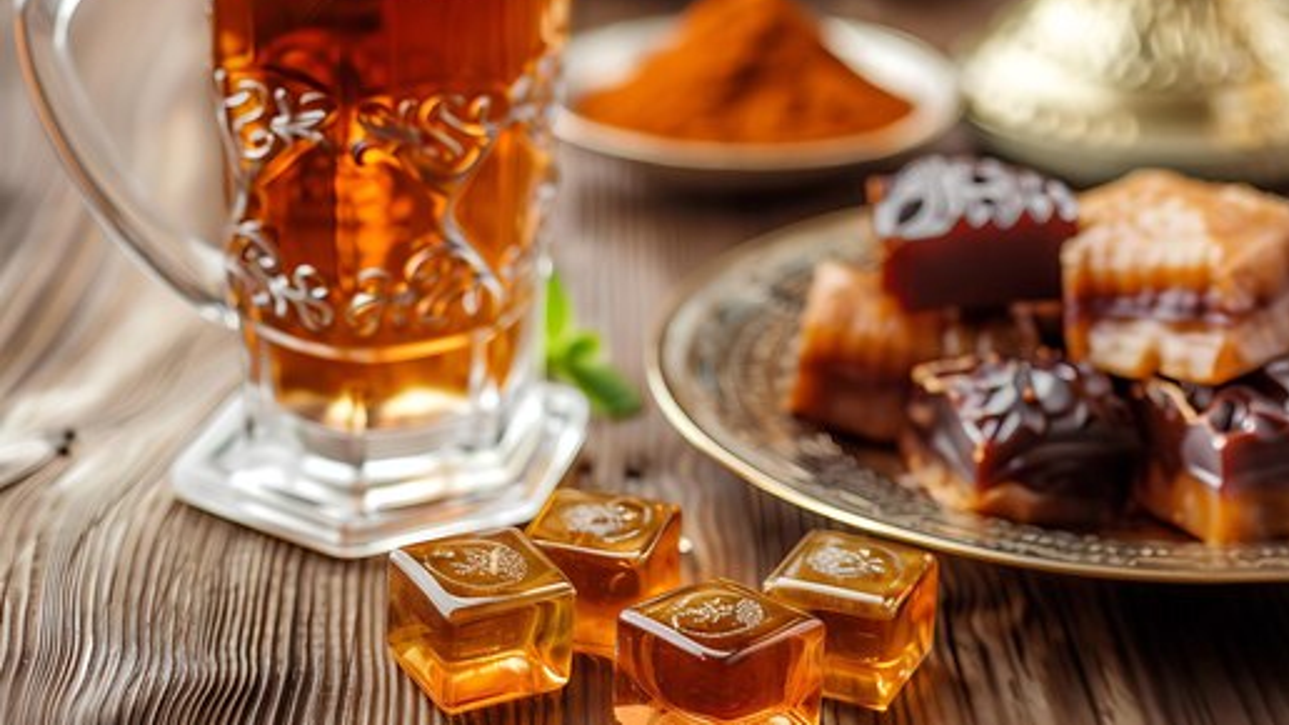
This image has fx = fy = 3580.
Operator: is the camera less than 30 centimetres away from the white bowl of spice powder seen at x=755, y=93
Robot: No.
